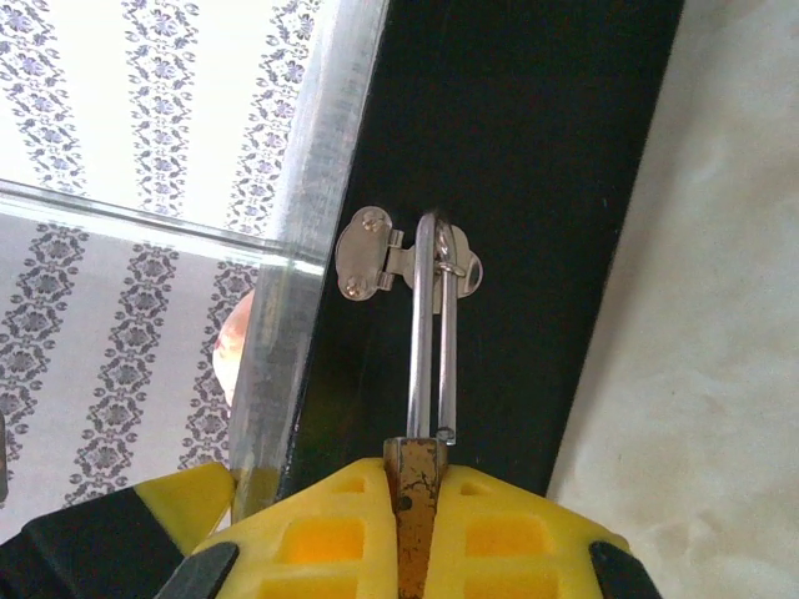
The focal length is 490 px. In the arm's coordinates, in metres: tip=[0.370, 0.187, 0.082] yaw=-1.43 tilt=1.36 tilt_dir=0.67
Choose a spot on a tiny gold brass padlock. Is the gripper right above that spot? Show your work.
Tiny gold brass padlock: at (416, 468)
Going straight down, the gripper lands at: (672, 510)
Gap right in the image ≈ 0.012 m (measured parallel to the ground, though from here the point appears left of the landing spot)
Gap up in the image ≈ 0.001 m
Image right, in the arm's axes = (cos(yaw), sin(yaw)) = (cos(-1.43), sin(-1.43)) = (0.140, -0.990)
Image up, in the arm's axes = (-sin(yaw), cos(yaw)) = (0.990, 0.140)
Move = gap right × image right + gap up × image up = 0.012 × (0.140, -0.990) + 0.001 × (0.990, 0.140) = (0.003, -0.012) m
New position = tip + move = (0.370, 0.187) + (0.003, -0.012) = (0.373, 0.175) m
Distance to move = √(0.003² + (-0.012)²) = 0.012 m
Lined up (within 0.02 m)? 0.012 < 0.02, so yes
